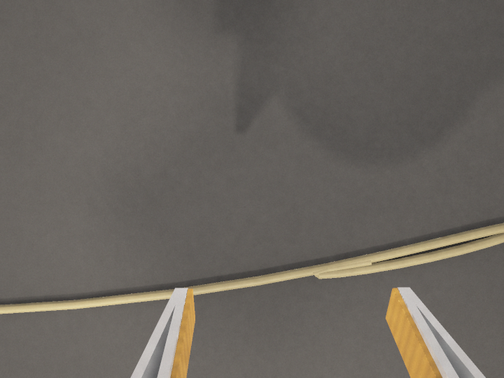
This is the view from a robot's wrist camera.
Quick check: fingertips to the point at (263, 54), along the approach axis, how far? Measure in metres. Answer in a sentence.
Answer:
The along-axis distance from the fingertips to the point at (263, 54) works out to 0.09 metres.
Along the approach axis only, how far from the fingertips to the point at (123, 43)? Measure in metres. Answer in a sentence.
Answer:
The forward distance from the fingertips along the gripper's pointing direction to the point at (123, 43) is 0.10 metres.
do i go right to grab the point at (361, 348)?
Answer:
yes
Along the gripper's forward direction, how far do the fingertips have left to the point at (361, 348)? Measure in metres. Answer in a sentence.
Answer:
Along the tool axis, the point at (361, 348) sits beyond the tool tip by 0.03 metres.
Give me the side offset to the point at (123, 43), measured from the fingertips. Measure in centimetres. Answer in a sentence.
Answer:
The left/right gap between the gripper fingers and the point at (123, 43) measures 6 centimetres left.
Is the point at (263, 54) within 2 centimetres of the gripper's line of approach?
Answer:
no
